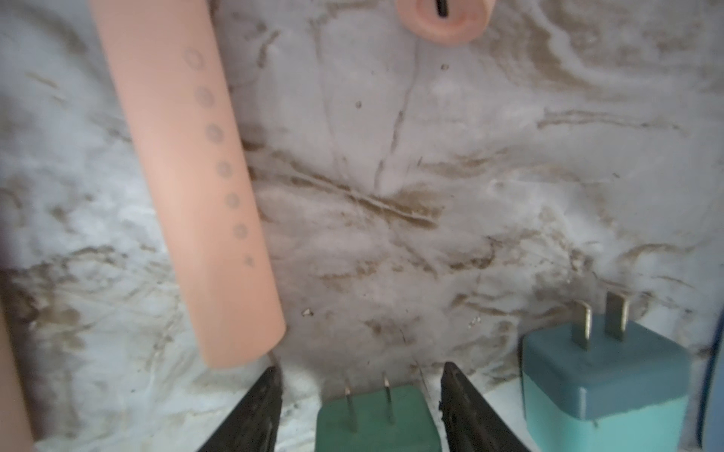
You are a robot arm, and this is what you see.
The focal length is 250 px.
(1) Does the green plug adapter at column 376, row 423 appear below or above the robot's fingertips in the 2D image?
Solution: Below.
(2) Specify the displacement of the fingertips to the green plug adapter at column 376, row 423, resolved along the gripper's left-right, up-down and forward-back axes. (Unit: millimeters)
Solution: Right by 6 millimetres / down by 4 millimetres / back by 12 millimetres.
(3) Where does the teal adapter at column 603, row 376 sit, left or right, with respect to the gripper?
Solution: Right.
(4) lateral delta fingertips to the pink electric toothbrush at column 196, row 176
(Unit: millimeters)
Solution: Left by 38 millimetres.
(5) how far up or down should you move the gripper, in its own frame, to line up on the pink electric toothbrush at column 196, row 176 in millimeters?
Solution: Up by 73 millimetres.
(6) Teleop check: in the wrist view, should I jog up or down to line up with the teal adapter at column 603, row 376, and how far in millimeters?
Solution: Up by 17 millimetres.
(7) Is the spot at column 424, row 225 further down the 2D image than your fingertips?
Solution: No.
